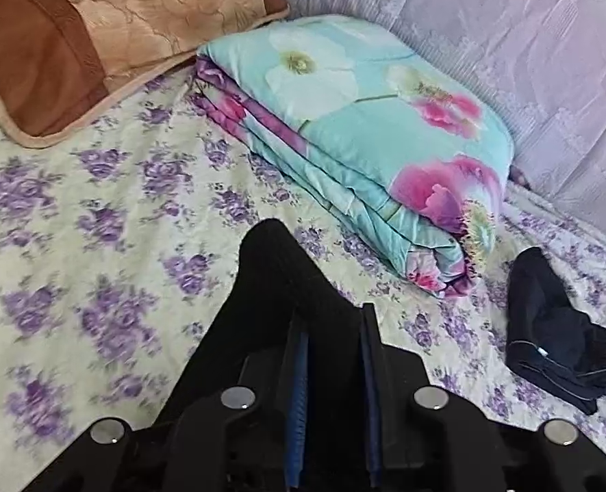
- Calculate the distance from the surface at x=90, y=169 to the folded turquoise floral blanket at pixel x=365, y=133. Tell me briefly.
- Roughly 32.1 cm.
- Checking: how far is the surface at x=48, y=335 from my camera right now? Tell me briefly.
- Estimated at 27.0 cm.
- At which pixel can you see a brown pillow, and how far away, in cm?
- x=91, y=16, 37.6 cm
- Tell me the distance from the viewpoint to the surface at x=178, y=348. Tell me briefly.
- Its depth is about 32.5 cm.
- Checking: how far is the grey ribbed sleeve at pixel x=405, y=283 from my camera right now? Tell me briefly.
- No grey ribbed sleeve in view, so I can't say.
